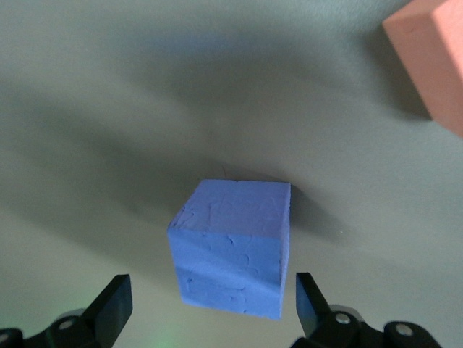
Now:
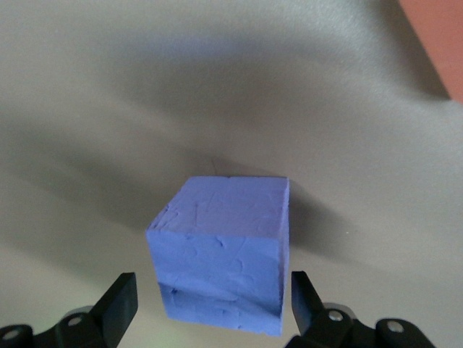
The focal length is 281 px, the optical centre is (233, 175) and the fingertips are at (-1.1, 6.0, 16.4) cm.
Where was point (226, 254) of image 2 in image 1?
[235, 250]
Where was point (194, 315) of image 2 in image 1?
[206, 301]
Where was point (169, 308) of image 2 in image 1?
[184, 294]
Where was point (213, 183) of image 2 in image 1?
[223, 186]
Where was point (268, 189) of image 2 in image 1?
[272, 193]
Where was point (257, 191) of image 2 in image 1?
[262, 195]
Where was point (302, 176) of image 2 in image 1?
[302, 181]
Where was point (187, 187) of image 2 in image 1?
[200, 189]
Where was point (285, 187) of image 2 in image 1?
[287, 192]
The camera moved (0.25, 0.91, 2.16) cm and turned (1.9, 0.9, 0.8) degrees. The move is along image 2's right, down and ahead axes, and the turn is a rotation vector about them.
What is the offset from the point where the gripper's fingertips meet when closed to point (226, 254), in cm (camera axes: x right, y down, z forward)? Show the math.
Match in image 1: (235, 250)
Lens distortion: small
Without the rotation = (235, 250) rotated by (-1.9, -0.9, -0.8) degrees = (232, 260)
Shift in x = 232 - 226 = 6 px, too small to triangulate
Estimated depth: about 12.4 cm
Right of the camera = (x - centre x) * depth / focal length = (226 - 233) * 12.4 / 281 = -0.3 cm
Down from the camera = (y - centre y) * depth / focal length = (254 - 175) * 12.4 / 281 = 3.5 cm
From the fingertips = (right, down, depth) - fingertips = (-0.3, 3.5, 12.4) - (-1.1, 6.0, 16.4) = (0.8, -2.5, -4.0) cm
Would closing now pinch that exact spot? no
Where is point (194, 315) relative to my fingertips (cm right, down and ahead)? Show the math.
Match in image 1: (206, 301)
Lens distortion: small
Without the rotation = (206, 301) rotated by (-1.9, -0.9, -0.8) degrees = (203, 313)
Shift in x = 203 - 194 = 9 px, too small to triangulate
Estimated depth: about 14.5 cm
Right of the camera = (x - centre x) * depth / focal length = (194 - 233) * 14.5 / 281 = -2.0 cm
Down from the camera = (y - centre y) * depth / focal length = (315 - 175) * 14.5 / 281 = 7.2 cm
From the fingertips = (right, down, depth) - fingertips = (-2.0, 7.2, 14.5) - (-1.1, 6.0, 16.4) = (-0.9, 1.2, -1.9) cm
Would closing now pinch that exact spot? maybe
